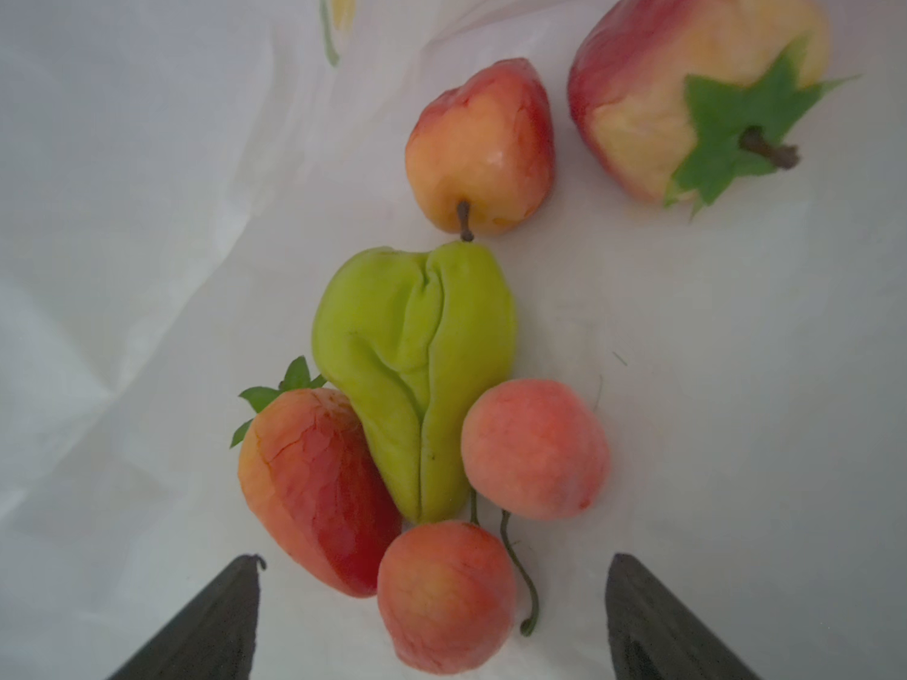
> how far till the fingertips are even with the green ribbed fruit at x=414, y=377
4 cm
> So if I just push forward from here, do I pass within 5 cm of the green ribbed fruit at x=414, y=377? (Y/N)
Y
